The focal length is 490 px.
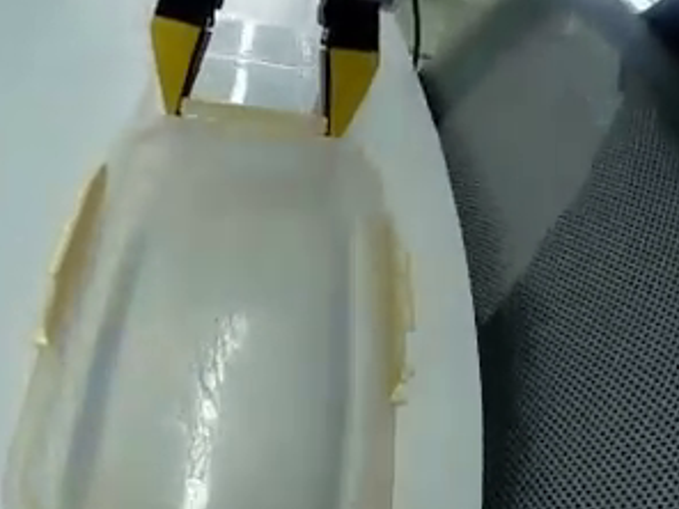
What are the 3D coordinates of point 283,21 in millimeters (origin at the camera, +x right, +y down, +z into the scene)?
(-33, -209, 399)

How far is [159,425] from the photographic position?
167 millimetres

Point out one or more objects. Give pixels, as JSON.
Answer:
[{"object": "grey mesh chair", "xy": [648, 386]}, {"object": "clear container", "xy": [214, 363]}]

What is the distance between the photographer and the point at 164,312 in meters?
0.196

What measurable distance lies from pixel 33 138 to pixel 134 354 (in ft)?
0.550

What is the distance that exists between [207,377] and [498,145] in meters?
0.275

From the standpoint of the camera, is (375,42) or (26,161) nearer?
(375,42)

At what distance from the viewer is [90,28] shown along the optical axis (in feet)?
1.103

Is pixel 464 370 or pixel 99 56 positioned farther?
pixel 99 56

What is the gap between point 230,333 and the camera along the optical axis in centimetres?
20.0

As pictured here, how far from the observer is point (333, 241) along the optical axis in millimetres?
247

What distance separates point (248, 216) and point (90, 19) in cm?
26.7

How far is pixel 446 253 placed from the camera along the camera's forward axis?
0.284m

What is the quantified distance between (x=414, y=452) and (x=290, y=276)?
99mm

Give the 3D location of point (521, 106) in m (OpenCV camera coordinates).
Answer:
(0.142, -0.115, 0.338)

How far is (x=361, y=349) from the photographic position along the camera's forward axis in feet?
0.718

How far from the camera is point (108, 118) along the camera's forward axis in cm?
27.3

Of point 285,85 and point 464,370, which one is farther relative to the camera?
point 285,85
